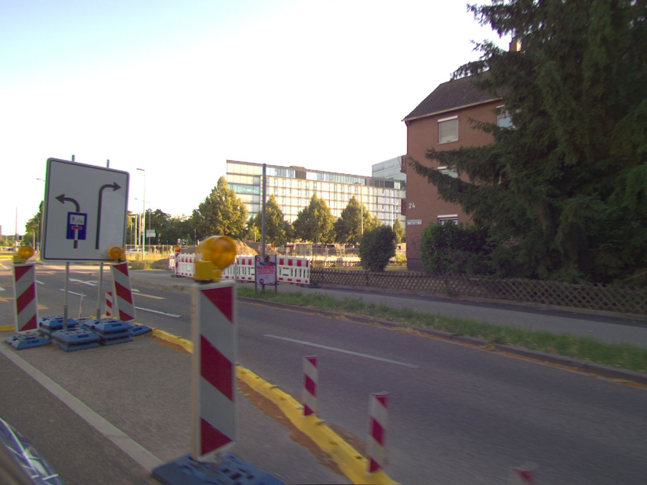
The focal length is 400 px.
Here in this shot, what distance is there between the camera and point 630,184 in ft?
31.7

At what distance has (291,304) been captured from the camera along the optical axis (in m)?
10.6

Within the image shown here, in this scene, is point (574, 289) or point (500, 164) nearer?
point (574, 289)

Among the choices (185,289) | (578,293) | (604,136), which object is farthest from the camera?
(185,289)

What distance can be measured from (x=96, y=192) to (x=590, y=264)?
1132 cm

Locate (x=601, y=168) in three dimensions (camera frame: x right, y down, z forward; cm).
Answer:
(760, -196, 1076)

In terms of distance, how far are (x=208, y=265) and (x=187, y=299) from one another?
5132 mm

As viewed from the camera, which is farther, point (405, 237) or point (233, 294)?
point (405, 237)

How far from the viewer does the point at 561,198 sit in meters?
11.4

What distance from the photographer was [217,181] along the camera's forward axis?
7713cm

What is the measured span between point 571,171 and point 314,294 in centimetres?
849

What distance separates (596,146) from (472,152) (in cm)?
399

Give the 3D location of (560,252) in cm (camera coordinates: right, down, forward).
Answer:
(642, 26, 1072)

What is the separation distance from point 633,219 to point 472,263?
428cm

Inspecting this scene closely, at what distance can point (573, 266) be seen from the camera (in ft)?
32.5

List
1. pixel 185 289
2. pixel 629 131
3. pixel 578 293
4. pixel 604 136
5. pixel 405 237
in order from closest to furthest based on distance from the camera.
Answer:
1. pixel 578 293
2. pixel 629 131
3. pixel 604 136
4. pixel 185 289
5. pixel 405 237

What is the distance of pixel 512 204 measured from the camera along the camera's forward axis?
36.1 feet

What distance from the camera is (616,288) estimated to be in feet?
32.6

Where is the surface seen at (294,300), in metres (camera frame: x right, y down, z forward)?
(-0.80, 1.58, 11.42)

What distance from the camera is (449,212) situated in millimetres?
22885

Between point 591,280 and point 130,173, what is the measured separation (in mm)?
9918

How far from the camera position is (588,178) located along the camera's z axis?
36.0 ft

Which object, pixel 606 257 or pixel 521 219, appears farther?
pixel 521 219
